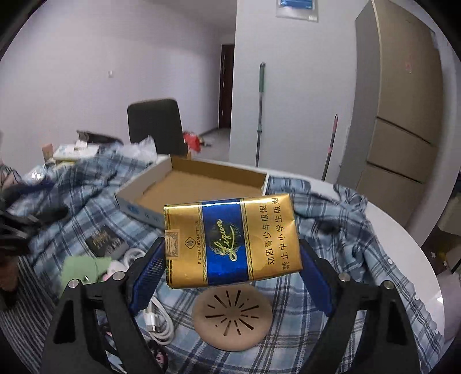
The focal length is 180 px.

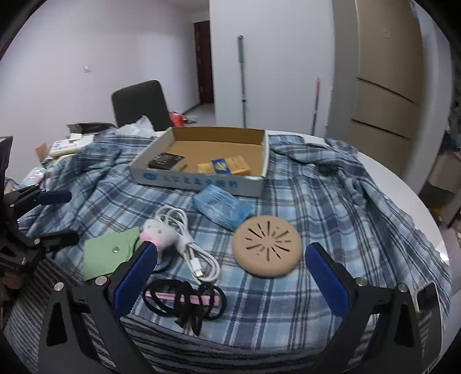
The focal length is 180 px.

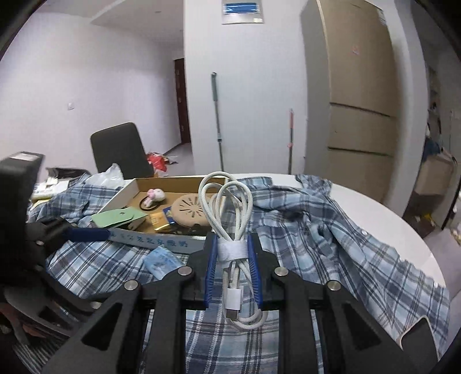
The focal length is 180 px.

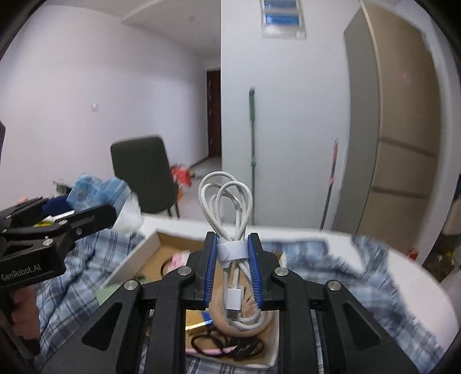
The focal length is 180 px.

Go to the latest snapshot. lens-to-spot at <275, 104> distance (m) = 1.103
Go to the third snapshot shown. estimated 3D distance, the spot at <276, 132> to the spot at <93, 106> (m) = 2.048
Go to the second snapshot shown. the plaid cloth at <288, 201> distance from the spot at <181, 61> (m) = 3.766
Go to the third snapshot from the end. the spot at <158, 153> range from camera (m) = 0.374
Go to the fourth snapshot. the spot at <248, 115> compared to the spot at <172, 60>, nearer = spot at <248, 115>
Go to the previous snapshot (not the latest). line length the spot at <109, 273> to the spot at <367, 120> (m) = 1.214
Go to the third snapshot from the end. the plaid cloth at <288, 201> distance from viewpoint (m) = 0.264
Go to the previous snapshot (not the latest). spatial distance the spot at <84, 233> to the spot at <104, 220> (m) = 0.105
